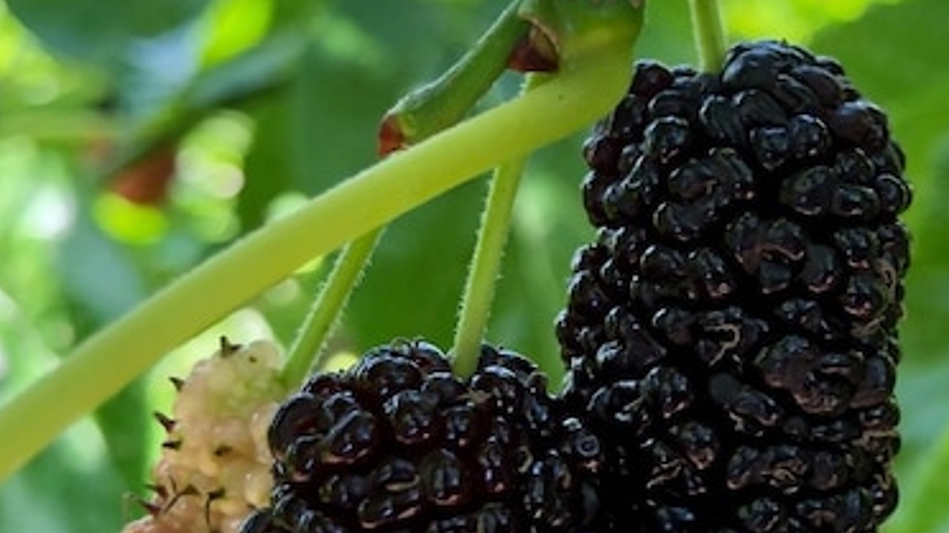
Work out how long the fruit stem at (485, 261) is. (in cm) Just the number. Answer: 1.2
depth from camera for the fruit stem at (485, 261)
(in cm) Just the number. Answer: 10.1
